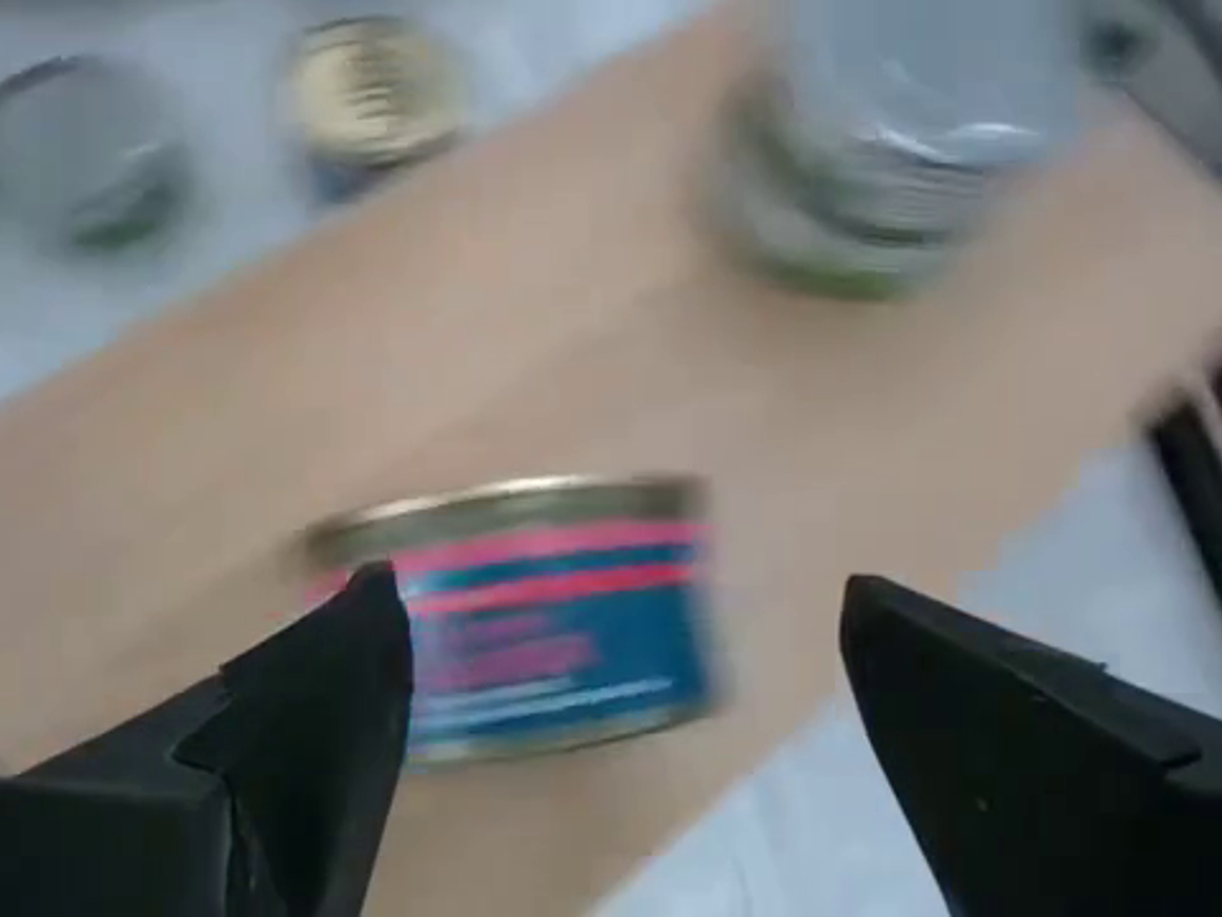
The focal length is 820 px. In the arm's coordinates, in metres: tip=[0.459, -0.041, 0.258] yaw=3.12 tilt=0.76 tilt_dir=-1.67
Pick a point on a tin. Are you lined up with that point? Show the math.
Tin: at (546, 648)
Going straight down, the gripper lands at: (594, 674)
Error right in the image ≈ -0.010 m
Error up in the image ≈ 0.006 m
Image right, in the arm's axes = (cos(yaw), sin(yaw)) = (cos(3.12), sin(3.12)) = (-1.000, 0.022)
Image up, in the arm's axes = (-sin(yaw), cos(yaw)) = (-0.022, -1.000)
Move = error right * image right + error up * image up = -0.010 * (-1.000, 0.022) + 0.006 * (-0.022, -1.000) = (0.010, -0.006) m
Goal = tip + move = (0.459, -0.041) + (0.010, -0.006) = (0.469, -0.047) m
Length of the move = sqrt(0.010^2 + (-0.006)^2) = 0.012 m
Lined up (within 0.02 m)? 0.012 < 0.02, so yes
